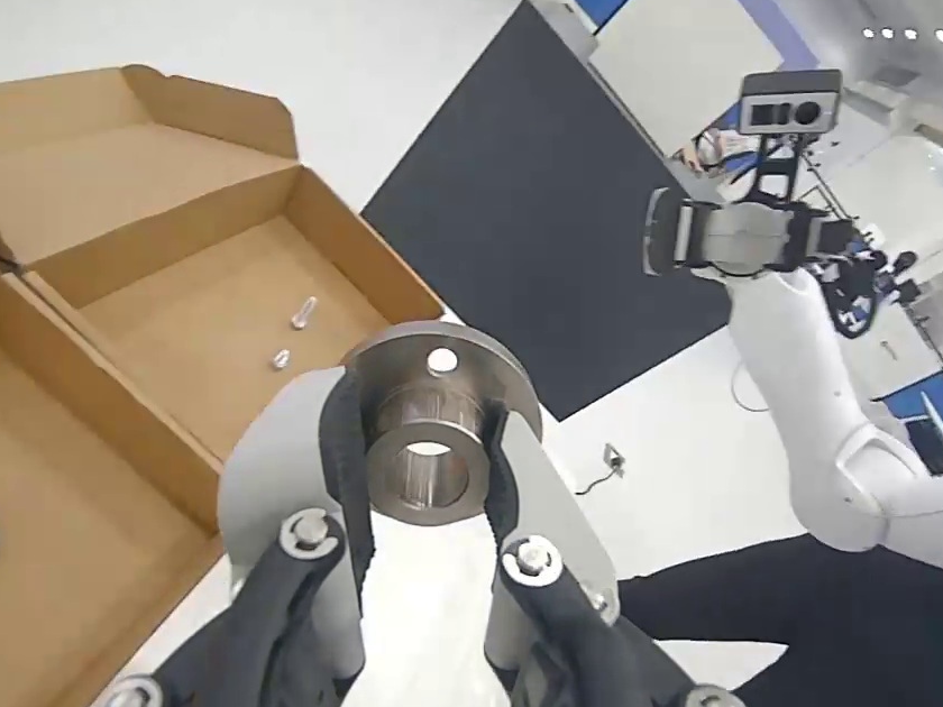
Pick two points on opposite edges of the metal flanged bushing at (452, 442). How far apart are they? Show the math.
Actual size ≈ 4.8 cm
Endpoints: (430, 322), (467, 517)
Apparent size = √((467 − 430)² + (517 − 322)²) = 198 px
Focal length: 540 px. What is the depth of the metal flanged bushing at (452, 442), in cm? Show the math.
Depth = focal length × actual size ÷ apparent size = 540 × 4.8 ÷ 198 = 13.1 cm
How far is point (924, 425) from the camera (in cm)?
487.8
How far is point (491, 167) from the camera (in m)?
1.118
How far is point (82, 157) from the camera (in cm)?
47.1
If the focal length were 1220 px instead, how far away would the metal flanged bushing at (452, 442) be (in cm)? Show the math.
Depth = focal length × actual size ÷ apparent size = 1220 × 4.8 ÷ 198 = 29.6 cm
